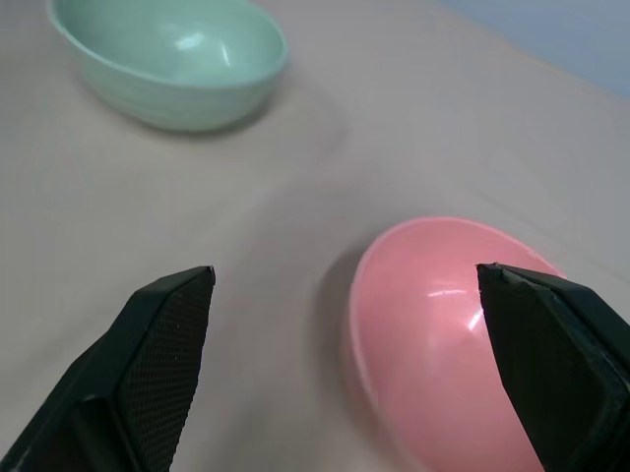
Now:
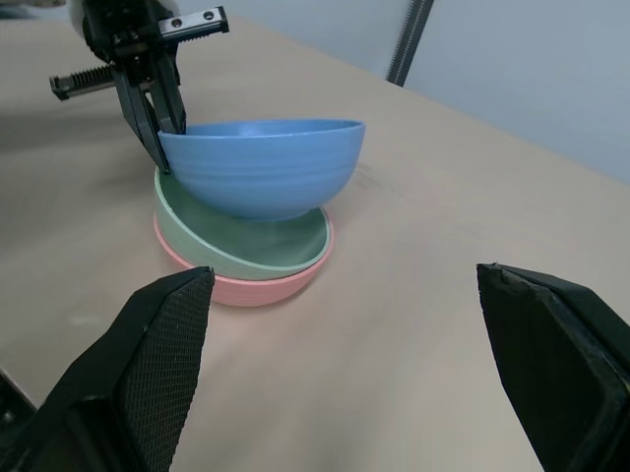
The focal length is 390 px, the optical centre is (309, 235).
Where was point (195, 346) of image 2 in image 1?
on the gripper
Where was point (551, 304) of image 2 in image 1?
on the gripper
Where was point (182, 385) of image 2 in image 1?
on the gripper
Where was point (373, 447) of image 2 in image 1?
out of view
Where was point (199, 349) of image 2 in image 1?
on the gripper
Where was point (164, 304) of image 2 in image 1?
on the gripper
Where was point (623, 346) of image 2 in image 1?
on the gripper
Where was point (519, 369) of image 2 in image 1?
on the gripper
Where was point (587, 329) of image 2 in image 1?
on the gripper
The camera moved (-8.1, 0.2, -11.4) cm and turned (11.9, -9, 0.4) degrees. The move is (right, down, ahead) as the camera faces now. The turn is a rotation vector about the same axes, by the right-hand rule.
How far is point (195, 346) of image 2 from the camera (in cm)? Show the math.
Same point in image 1: it moves with the camera, so can't triangulate
Estimated depth ≈ 8.7 cm
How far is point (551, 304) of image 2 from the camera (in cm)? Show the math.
Same point in image 1: it moves with the camera, so can't triangulate
Estimated depth ≈ 7.0 cm
